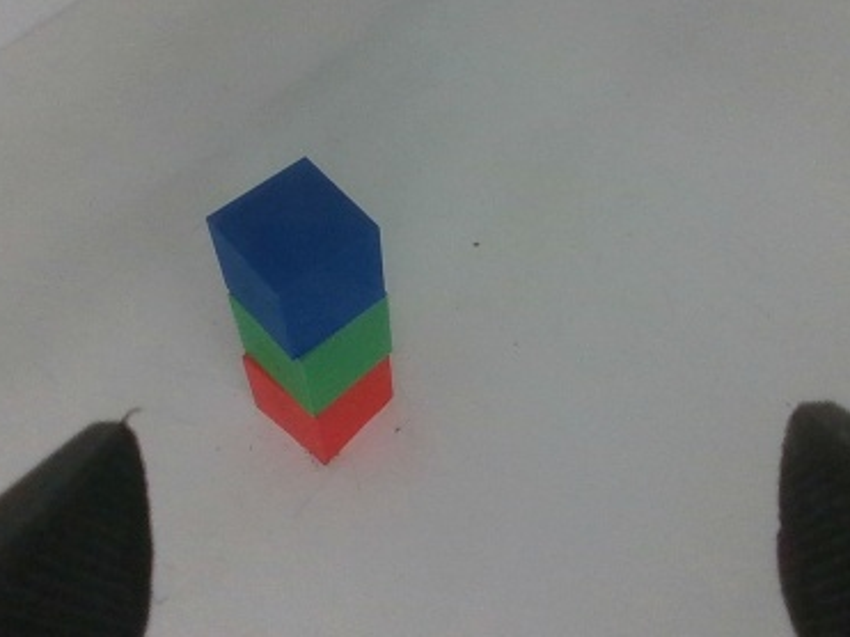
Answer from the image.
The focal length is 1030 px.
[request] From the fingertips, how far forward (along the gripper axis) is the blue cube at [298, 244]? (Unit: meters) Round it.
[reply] Estimated 0.29 m.
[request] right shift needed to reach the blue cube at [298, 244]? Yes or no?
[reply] No
